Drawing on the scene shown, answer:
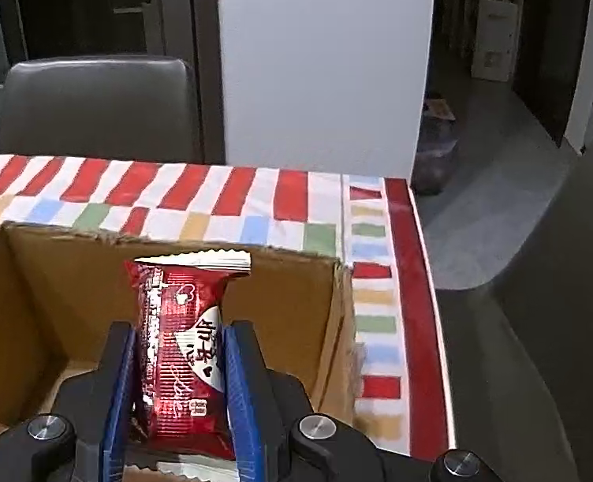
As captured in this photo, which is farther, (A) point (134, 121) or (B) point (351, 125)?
(B) point (351, 125)

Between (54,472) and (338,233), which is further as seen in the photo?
(338,233)

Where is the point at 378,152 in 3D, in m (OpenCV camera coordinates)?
(0.261, -0.265, 1.479)

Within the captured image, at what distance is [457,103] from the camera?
2.840 metres

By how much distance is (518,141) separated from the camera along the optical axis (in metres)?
2.509

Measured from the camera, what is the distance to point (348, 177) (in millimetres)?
651

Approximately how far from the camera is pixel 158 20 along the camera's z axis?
1.498m

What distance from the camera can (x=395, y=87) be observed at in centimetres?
134.2

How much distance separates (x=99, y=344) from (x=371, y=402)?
0.731 ft

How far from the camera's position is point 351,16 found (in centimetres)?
122.2

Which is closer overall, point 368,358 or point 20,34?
point 368,358

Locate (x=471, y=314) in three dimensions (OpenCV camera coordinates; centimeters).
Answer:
(30.6, 12.6, 79.5)

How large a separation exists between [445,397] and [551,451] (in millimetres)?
379

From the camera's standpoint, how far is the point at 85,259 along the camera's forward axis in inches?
11.73

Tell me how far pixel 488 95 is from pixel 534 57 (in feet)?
1.414

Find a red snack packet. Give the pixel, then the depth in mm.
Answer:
[185, 356], 110 mm

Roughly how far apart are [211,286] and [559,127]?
292.3 cm

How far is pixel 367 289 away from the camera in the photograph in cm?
48.5
